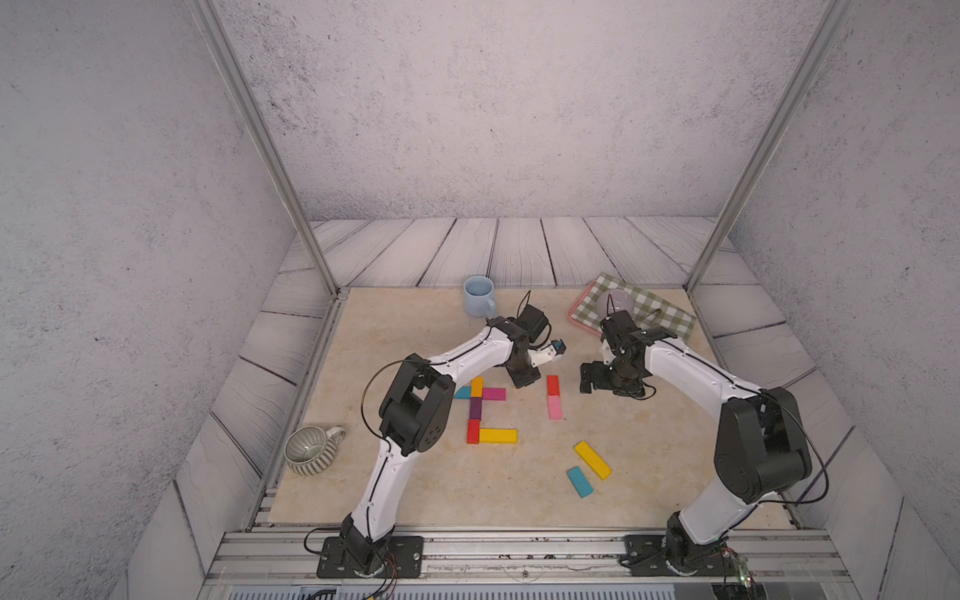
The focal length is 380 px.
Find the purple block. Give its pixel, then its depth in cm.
(475, 402), 96.2 cm
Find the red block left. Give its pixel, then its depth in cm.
(473, 425), 93.7 cm
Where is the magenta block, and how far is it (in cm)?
(490, 394), 98.4 cm
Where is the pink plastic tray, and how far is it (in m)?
(585, 295), 1.207 m
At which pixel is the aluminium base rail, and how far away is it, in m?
(449, 556), 0.759 m
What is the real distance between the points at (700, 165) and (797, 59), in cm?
25.4
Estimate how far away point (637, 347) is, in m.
0.659
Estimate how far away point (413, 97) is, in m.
0.845
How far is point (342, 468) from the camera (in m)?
0.874
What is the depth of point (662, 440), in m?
0.903
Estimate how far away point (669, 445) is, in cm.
89.9
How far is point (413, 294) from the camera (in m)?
1.234
